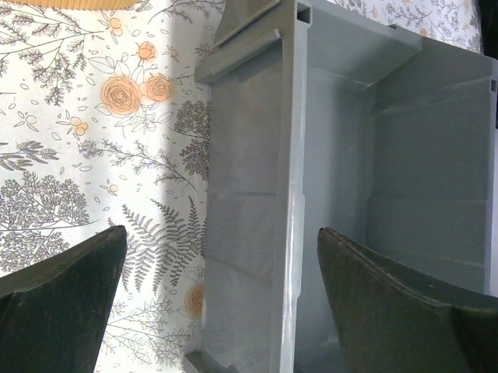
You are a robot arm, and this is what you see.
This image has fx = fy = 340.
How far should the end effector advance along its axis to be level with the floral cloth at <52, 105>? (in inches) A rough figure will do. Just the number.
7
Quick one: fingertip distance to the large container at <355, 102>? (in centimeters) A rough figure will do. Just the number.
43
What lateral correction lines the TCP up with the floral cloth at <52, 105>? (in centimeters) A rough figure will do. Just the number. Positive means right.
-16
